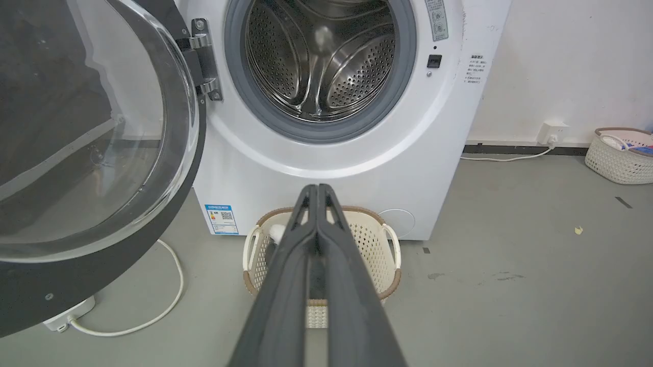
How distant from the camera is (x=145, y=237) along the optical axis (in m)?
0.373

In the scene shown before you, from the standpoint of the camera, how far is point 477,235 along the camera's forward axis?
28.71 inches

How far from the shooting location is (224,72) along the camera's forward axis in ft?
1.508

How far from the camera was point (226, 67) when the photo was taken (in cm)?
45.4

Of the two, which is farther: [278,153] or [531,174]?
[531,174]

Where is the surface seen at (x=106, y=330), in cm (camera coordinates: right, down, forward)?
(-46.6, 32.9, 50.8)

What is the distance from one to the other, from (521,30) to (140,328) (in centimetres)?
140.1

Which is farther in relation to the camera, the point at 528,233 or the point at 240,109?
the point at 528,233

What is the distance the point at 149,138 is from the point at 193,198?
1.881 ft

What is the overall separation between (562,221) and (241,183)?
98.3 cm

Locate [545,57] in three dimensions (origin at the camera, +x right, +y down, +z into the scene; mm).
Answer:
(815, -442, 878)

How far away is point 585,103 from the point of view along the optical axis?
3.163 ft

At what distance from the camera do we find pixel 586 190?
88.8cm

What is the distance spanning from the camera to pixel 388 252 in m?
0.514

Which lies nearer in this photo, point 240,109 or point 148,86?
point 148,86

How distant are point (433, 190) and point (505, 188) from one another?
21.35 inches

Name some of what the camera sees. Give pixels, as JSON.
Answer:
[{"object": "door", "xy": [92, 137]}]

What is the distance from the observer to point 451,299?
57.2cm
